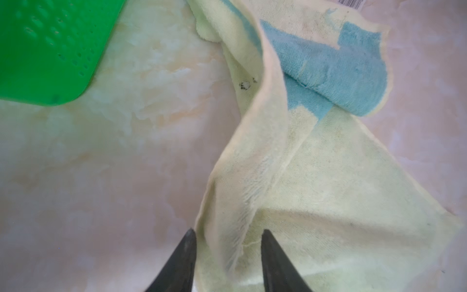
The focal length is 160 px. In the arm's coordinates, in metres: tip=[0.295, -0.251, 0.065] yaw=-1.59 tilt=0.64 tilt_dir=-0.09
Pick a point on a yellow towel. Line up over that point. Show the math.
Yellow towel: at (328, 189)
Spot straight below the gripper: (223, 216)
Offset right in the image ≈ 0.102 m
Offset up in the image ≈ 0.021 m
Image right, in the arm's axes = (cos(yaw), sin(yaw)) = (cos(-1.59), sin(-1.59)) = (-0.019, -1.000)
Image up, in the arm's axes = (-sin(yaw), cos(yaw)) = (1.000, -0.019)
Move = offset right × image right + offset up × image up = 0.102 × (-0.019, -1.000) + 0.021 × (1.000, -0.019) = (0.019, -0.102) m
Target = tip + move = (0.295, -0.251) + (0.019, -0.102) = (0.314, -0.353) m
Distance to move = √(0.019² + (-0.102)²) = 0.104 m
Lined up to begin with (within 0.02 m)? 0.104 ≥ 0.02, so no
